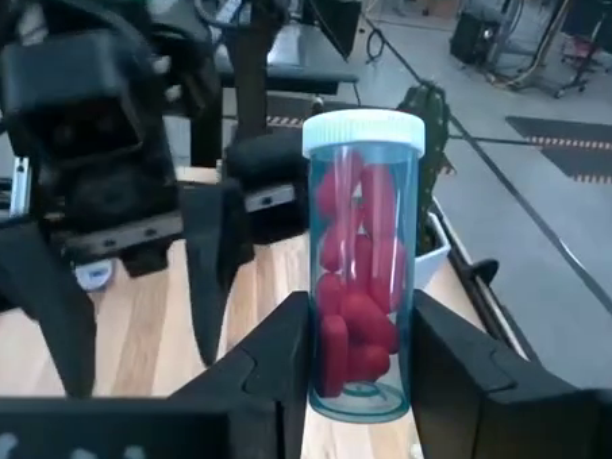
(1) For this image, determine the depth of the red-pill vial at <362, 261>. A rough figure will do.
Solution: 94mm.
(2) Depth of the point at <331, 203> from the viewer? A rough figure will do.
Solution: 95mm.
(3) distance from the point at <81, 227> to the red-pill vial at <362, 261>? A rough figure will do.
Solution: 173mm.
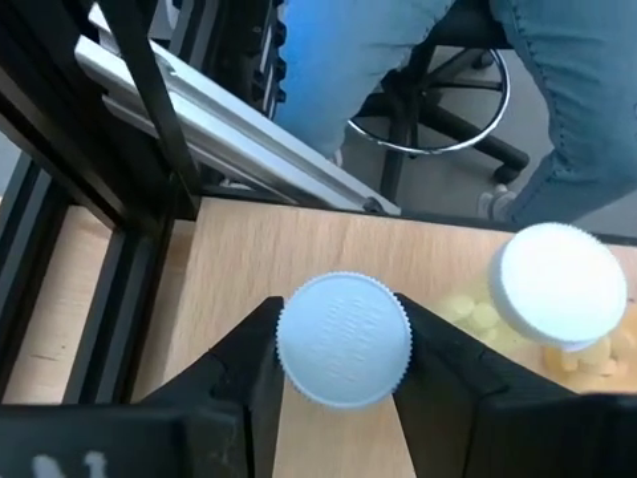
(4) For this image, determine the depth of the point at <331, 234>. A rough figure will do.
Solution: 159mm.
(5) Depth of the white-capped bottle at <343, 336> from the viewer? A rough figure will do.
Solution: 85mm.
(6) distance from the white-capped bottle at <343, 336> to the point at <129, 266>? A rough figure will do.
Solution: 119mm.
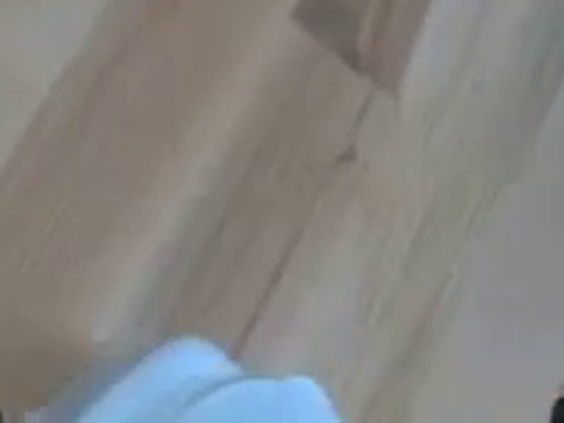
(7) For this image, determine the depth of the point at <90, 246>. A rough figure will do.
Solution: 224mm.
(8) Depth of the point at <537, 26> from the viewer? A rough figure will do.
Solution: 302mm.
(9) distance from the point at <440, 79> to the point at <104, 157>? A rough figure will do.
Solution: 109mm.
